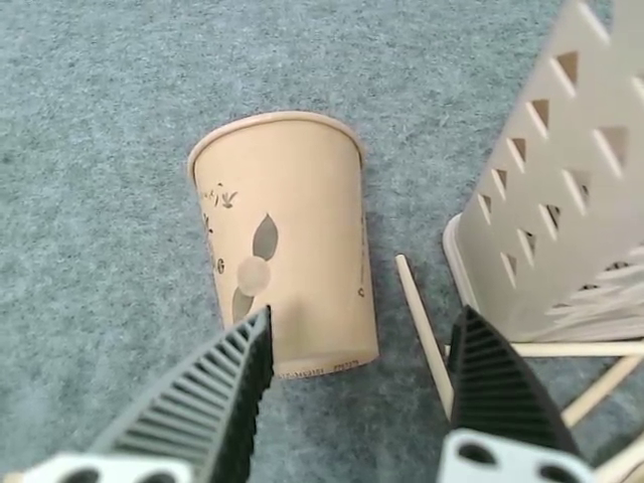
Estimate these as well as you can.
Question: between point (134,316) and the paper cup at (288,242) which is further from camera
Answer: point (134,316)

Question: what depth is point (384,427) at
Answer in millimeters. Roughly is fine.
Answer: 193 mm

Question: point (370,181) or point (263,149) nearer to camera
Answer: point (263,149)

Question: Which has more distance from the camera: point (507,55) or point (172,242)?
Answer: point (507,55)

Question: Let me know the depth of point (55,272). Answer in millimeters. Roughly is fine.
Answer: 215 mm

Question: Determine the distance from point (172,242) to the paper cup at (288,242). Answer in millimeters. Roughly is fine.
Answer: 89 mm

